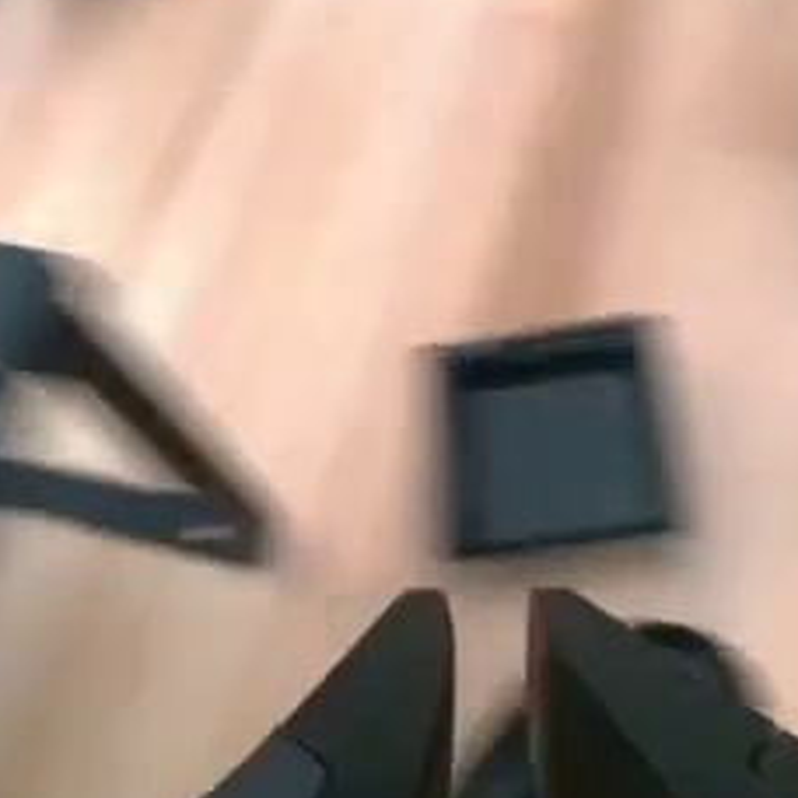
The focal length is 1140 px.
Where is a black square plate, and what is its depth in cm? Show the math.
Pixel: (558, 460)
Endpoints: (447, 452), (659, 424)
Size in pixels = √((659 − 447)² + (452 − 424)²) = 214 px
Actual size ≈ 5.6 cm
Distance = focal length × actual size / size in pixels = 1140 × 5.6 / 214 = 29.8 cm
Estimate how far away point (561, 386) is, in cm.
30.4
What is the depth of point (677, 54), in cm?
34.8
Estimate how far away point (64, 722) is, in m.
0.302
